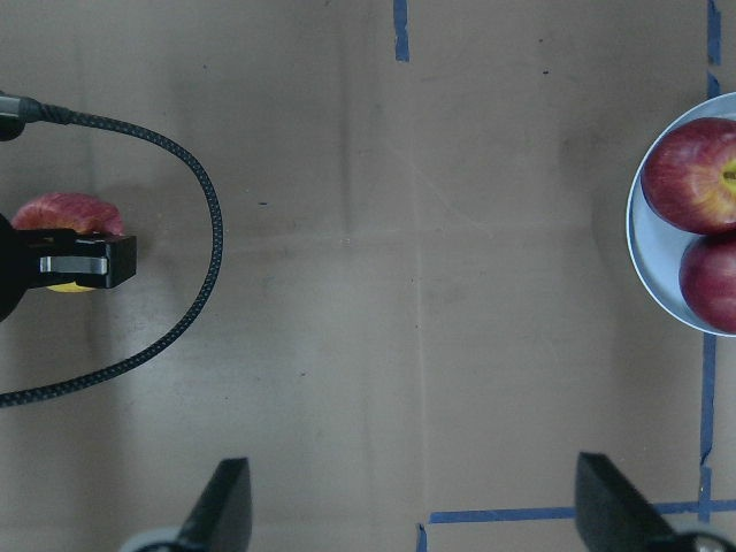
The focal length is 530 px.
the plate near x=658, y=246 horizontal offset from tool tip: 207 mm right
vertical error from the gripper axis to the plate, wrist view: 58 mm up
remaining gripper advance to the plate: 251 mm
